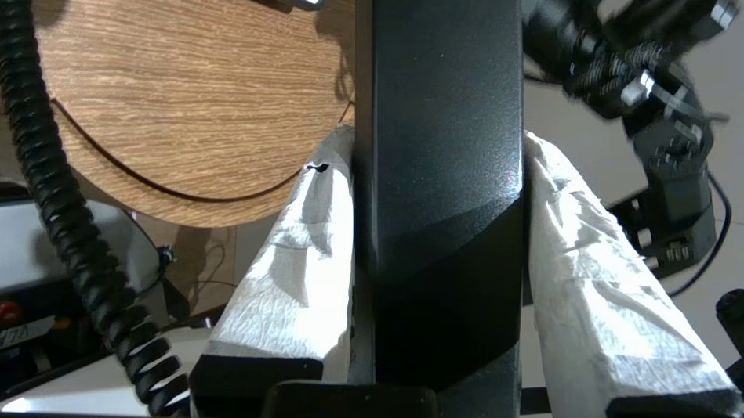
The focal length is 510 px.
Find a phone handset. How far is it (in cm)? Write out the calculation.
Position in the image: (444, 117)
Edges: (355, 156), (521, 155)
Size in the image = √((521 − 355)² + (156 − 155)²) = 166 px
Physical size ≈ 3.0 cm
Depth = focal length × physical size ÷ size in the image = 510 × 3.0 ÷ 166 = 9.2 cm
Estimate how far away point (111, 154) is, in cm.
29.3
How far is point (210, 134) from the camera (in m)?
0.36
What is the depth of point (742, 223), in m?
0.68
